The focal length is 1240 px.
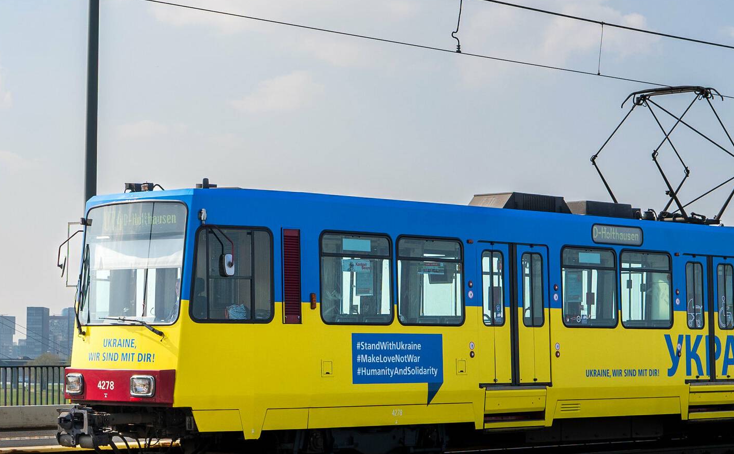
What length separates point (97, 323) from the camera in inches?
503

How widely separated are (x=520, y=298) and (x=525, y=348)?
0.58 meters

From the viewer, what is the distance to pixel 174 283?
12060 millimetres

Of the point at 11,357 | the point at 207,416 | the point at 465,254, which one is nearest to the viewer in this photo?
the point at 207,416

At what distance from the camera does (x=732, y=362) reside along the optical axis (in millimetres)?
16896

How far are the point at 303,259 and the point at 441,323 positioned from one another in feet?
6.54

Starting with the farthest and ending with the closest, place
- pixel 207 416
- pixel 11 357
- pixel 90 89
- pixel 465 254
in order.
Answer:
pixel 11 357 → pixel 90 89 → pixel 465 254 → pixel 207 416

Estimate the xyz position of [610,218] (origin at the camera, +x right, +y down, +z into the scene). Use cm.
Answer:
(307, -10, 1578)

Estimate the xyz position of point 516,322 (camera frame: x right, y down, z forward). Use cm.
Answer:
(173, 111, 1447)

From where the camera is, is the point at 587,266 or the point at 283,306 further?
the point at 587,266

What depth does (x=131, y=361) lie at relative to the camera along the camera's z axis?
40.2 ft

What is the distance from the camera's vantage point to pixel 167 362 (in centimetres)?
1187

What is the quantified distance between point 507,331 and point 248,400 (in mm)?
3586

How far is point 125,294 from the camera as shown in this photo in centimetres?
1256

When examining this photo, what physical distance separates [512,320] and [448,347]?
1065 millimetres

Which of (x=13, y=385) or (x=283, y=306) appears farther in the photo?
(x=13, y=385)

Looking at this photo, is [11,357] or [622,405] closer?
[622,405]

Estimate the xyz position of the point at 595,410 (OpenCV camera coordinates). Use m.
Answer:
(2.81, 2.26, 15.35)

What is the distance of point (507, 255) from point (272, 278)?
11.1 ft

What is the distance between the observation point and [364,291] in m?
13.2

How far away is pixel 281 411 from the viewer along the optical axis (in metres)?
12.4

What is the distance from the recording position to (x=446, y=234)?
14.0 metres

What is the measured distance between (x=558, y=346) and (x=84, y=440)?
5.83 metres
